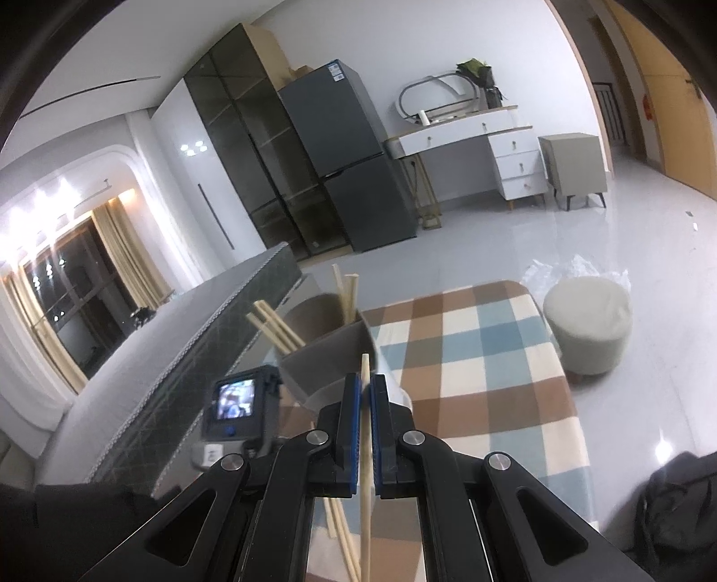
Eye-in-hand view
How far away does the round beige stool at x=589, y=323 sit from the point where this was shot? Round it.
~49 cm
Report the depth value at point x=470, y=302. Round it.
~48 cm
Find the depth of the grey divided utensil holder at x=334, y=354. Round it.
~30 cm
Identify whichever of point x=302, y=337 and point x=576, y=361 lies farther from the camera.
point x=576, y=361
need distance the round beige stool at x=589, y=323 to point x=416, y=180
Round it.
~182 cm
